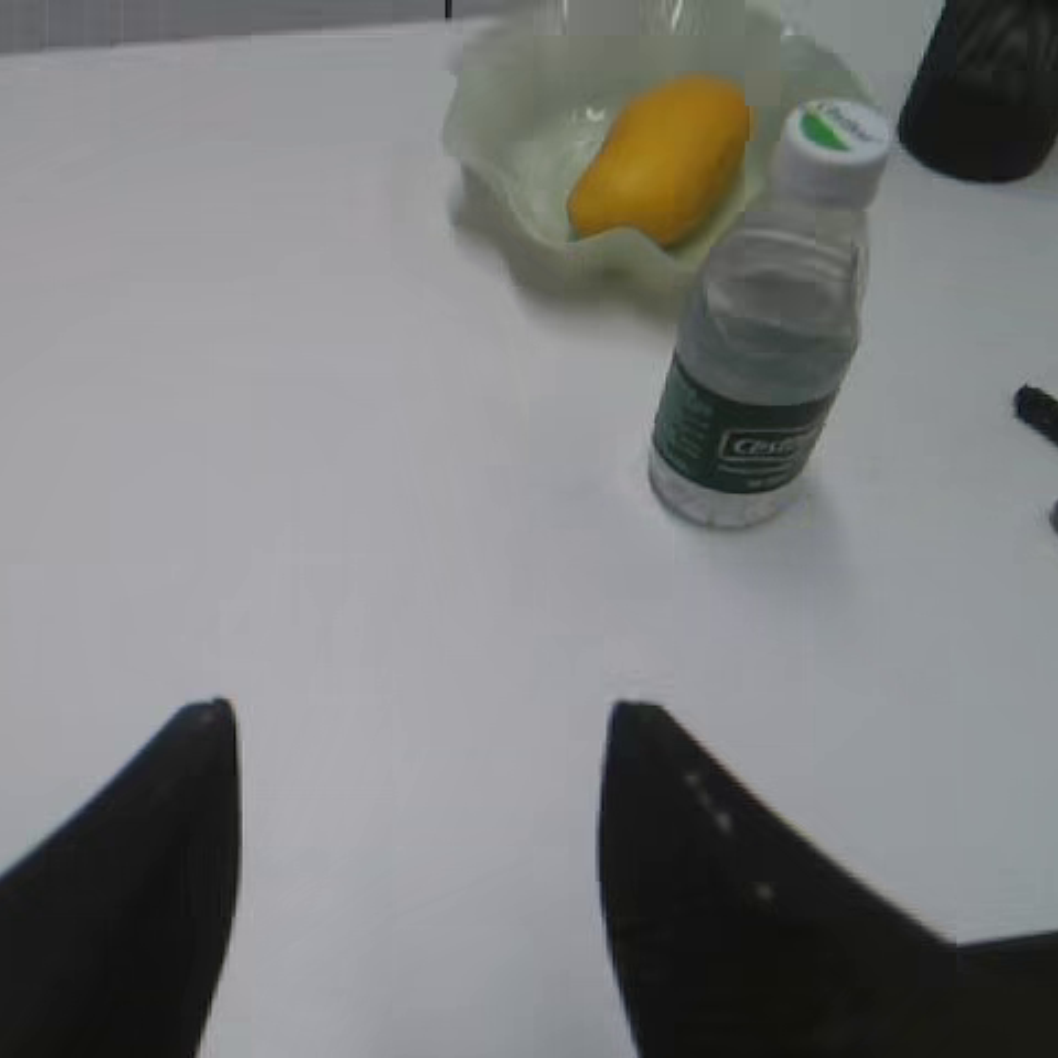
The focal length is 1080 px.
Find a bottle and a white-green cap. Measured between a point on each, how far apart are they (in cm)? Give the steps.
Bottle: pixel (768, 336), depth ≈ 35.9 cm
White-green cap: pixel (836, 142), depth ≈ 31.6 cm
Difference in the image plane ≈ 5.0 cm
Depth difference = 35.9 − 31.6 = 4.3 cm
Straight-line distance = √(difference in the image plane² + depth difference²) = √(5.0² + 4.3²) = 6.6 cm
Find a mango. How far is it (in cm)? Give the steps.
Position in the image: (664, 170)
Opposite edges: (610, 132), (719, 198)
Size in pixels = √((719 − 610)² + (198 − 132)²) = 127 px
Actual size ≈ 6.2 cm
Depth = focal length × actual size ÷ size in pixels = 1080 × 6.2 ÷ 127 = 52.7 cm
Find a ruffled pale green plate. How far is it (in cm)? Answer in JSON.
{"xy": [536, 104], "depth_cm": 58.8}
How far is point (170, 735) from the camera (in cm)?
10.7
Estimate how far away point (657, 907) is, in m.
0.097
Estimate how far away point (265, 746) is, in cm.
38.2
